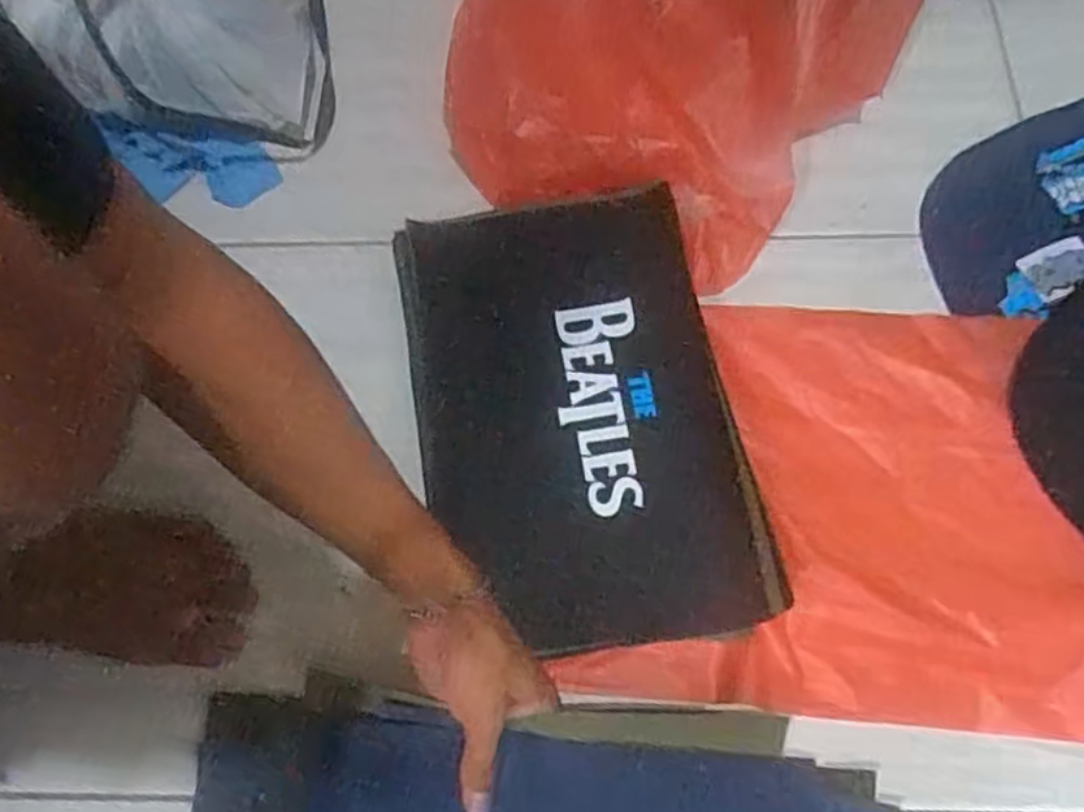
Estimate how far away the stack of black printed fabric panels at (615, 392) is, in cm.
59.7
